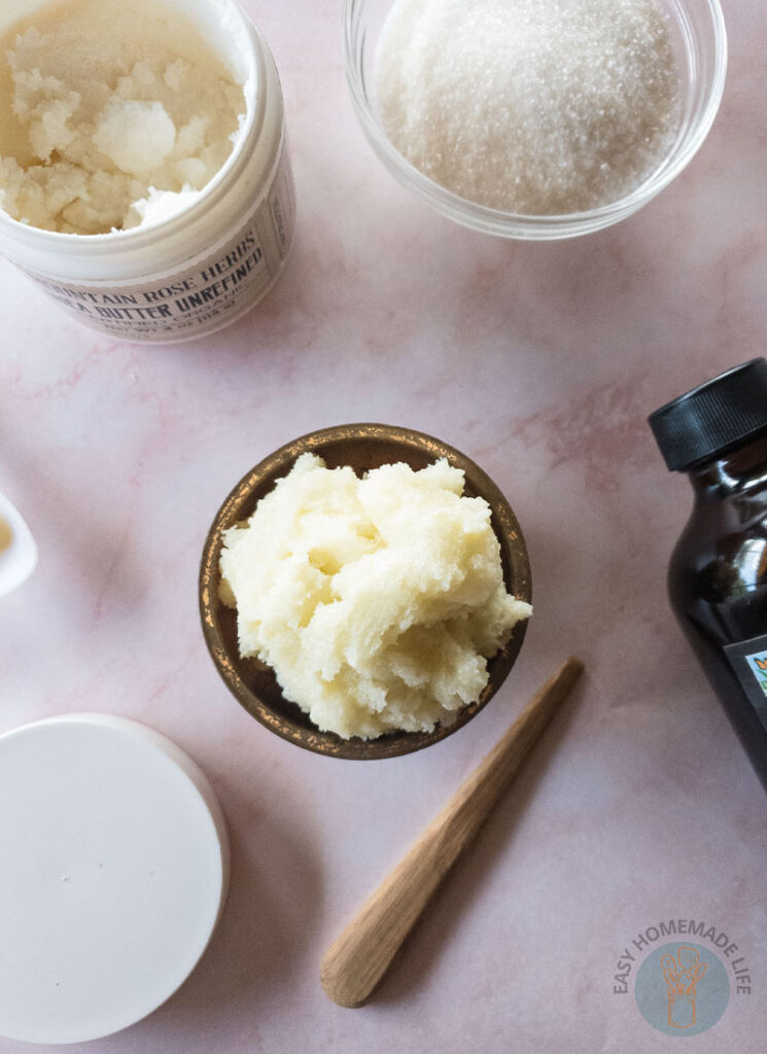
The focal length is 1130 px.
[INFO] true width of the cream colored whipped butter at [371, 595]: 6 cm
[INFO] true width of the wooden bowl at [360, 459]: 7 cm
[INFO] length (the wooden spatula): 10 cm
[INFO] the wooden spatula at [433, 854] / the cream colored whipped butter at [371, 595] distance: 9 cm
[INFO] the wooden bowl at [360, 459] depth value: 25 cm
